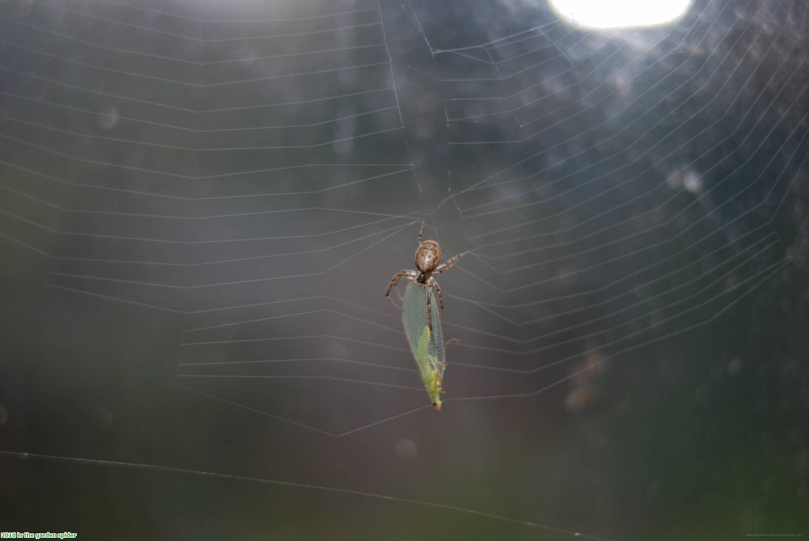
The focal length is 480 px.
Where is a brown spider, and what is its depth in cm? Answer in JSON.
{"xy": [424, 272], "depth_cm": 6.1}
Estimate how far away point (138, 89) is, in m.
0.053
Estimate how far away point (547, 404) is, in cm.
6.1
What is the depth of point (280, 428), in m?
0.060
